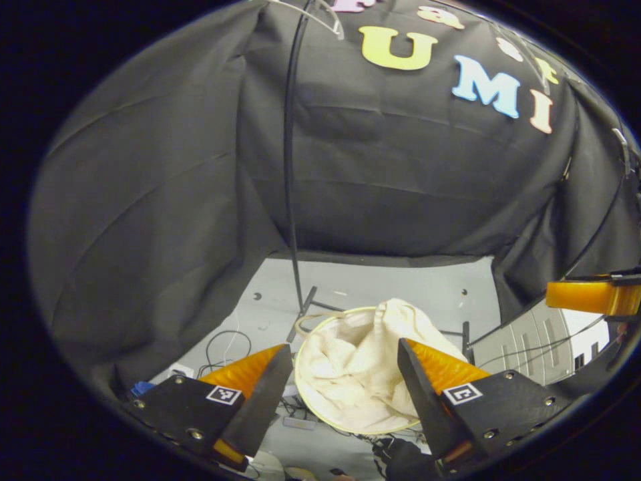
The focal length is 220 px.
the spot at (175, 144) compared to the spot at (306, 112), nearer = The spot at (175, 144)
est. distance the spot at (351, 115) to the spot at (270, 282) = 1134mm
farther target (the spot at (351, 115), the spot at (467, 266)) = The spot at (467, 266)
distance camera to the spot at (254, 128) = 788mm
viewer distance to the spot at (270, 282) = 1305mm
